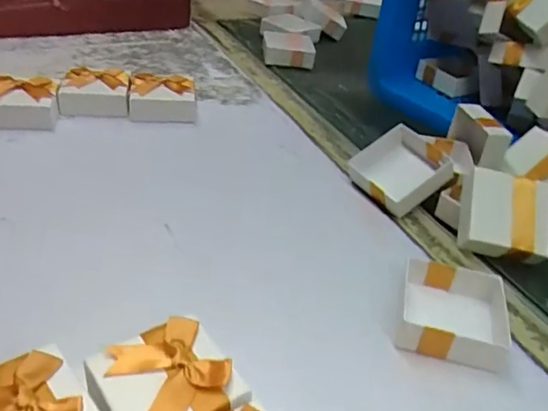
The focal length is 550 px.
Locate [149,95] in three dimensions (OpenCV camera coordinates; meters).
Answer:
(-0.136, -0.120, 0.609)

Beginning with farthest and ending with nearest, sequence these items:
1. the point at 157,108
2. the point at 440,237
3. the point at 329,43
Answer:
the point at 329,43 → the point at 157,108 → the point at 440,237

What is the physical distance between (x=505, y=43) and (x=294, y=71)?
300mm

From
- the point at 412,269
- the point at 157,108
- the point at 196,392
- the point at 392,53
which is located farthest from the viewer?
the point at 392,53

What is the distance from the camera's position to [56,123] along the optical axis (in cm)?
60.6

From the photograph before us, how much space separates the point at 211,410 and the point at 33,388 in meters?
0.094

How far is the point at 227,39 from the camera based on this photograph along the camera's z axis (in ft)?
2.962

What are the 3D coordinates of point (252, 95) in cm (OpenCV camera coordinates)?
(-2.8, -14.2, 71.3)

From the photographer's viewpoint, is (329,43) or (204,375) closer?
(204,375)

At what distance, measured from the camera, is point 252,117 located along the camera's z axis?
2.234 ft

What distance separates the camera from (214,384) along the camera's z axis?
0.305 metres

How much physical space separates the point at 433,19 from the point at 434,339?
49.2 centimetres

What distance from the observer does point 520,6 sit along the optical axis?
1.942 feet

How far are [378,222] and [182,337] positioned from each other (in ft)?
0.780

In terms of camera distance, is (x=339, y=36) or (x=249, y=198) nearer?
(x=249, y=198)

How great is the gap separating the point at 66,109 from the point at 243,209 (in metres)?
0.230

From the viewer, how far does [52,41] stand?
753 mm

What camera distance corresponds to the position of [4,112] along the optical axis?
0.571m

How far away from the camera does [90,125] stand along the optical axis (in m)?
0.618

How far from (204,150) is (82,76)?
15.6cm

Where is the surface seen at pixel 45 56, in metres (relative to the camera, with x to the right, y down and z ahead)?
(-0.292, -0.191, 0.716)

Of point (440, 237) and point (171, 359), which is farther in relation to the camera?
point (440, 237)

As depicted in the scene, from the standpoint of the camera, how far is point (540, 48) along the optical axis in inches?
22.98
